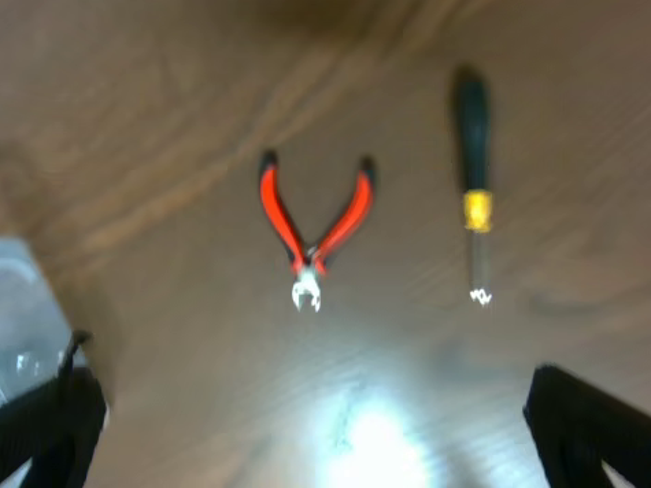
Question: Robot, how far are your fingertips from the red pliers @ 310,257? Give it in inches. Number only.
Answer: 8.9

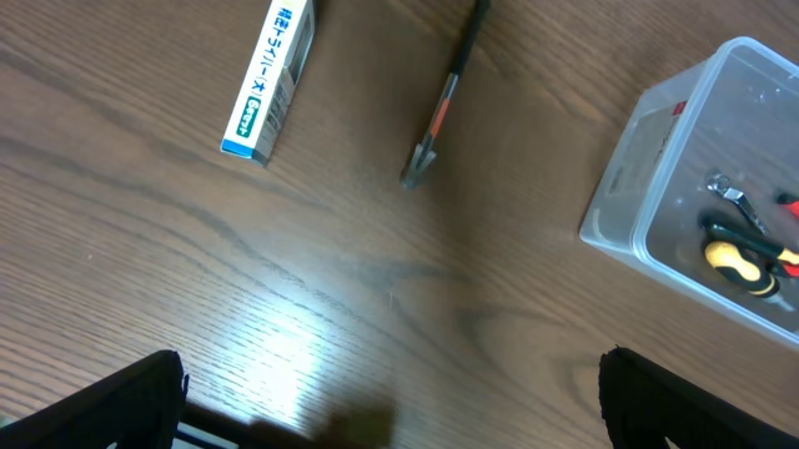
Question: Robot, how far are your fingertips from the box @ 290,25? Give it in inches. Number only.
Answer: 10.1

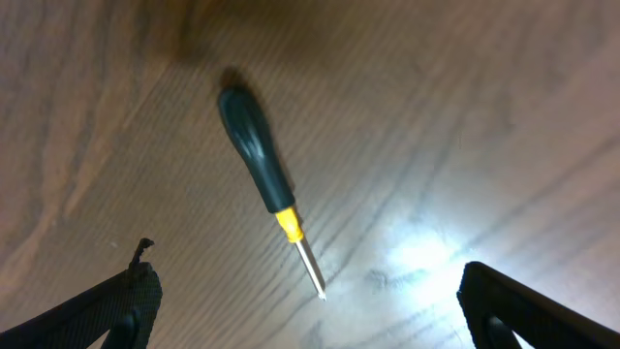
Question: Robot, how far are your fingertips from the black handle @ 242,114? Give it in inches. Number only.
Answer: 4.3

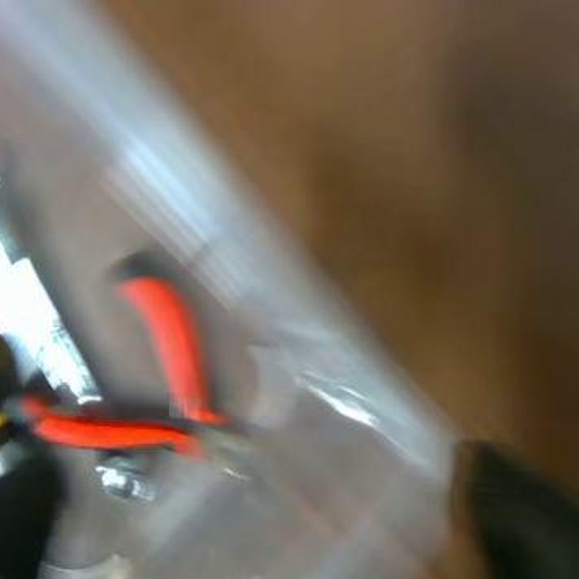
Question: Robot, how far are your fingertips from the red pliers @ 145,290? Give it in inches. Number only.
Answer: 6.3

